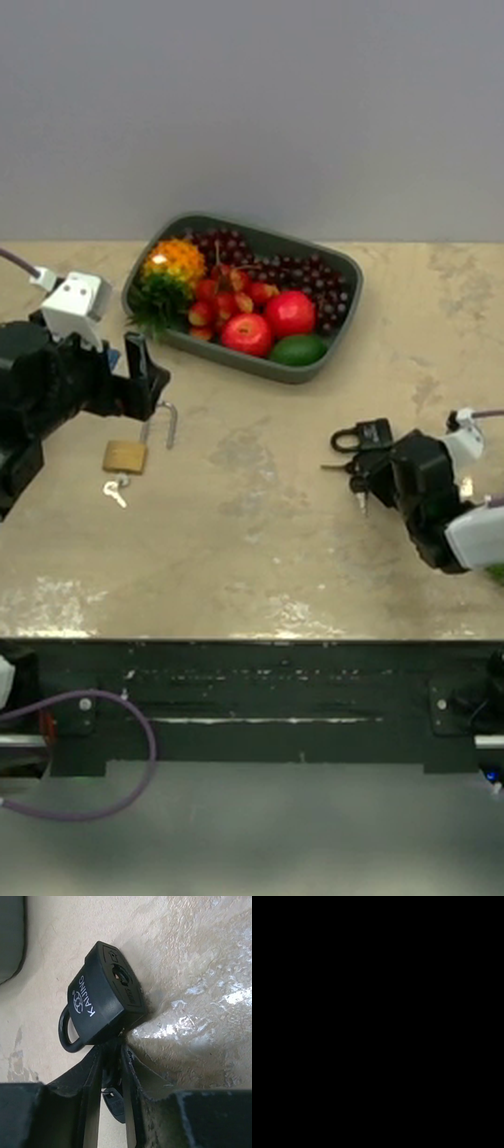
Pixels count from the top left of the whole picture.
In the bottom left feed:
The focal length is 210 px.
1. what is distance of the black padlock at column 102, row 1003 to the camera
~12 centimetres.
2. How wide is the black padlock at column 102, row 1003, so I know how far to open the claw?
~5 centimetres.
